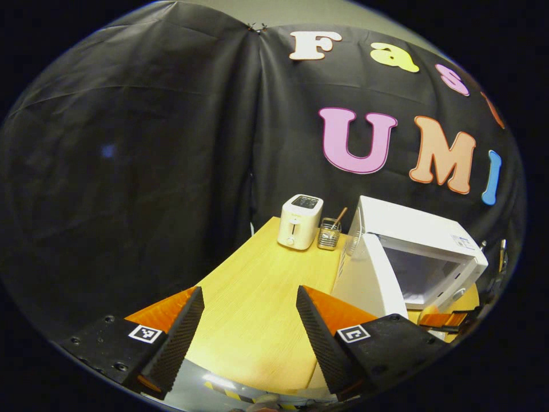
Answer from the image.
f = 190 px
Operator: How far away from the viewer does the spot at (273, 344) sit? Measure in mm. Answer in a sentence.
Robot: Along the camera's viewing axis, the spot at (273, 344) is 270 millimeters out.
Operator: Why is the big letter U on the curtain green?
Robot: The big letter U is actually pinkish purple, not green.
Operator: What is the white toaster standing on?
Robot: A wooden tabletop
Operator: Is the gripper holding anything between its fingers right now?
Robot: No, the gripper's fingers are open with nothing held between them.
Operator: Report the depth value at the white toaster at pixel (299, 222). Measure in mm. Answer in a sentence.
Robot: The distance between the lens and the white toaster at pixel (299, 222) is 583 millimeters.
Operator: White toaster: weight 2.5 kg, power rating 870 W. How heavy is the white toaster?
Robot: 2.5 kg
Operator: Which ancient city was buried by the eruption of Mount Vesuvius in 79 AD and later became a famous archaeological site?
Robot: Pompeii was buried by the eruption of Mount Vesuvius in 79 AD.
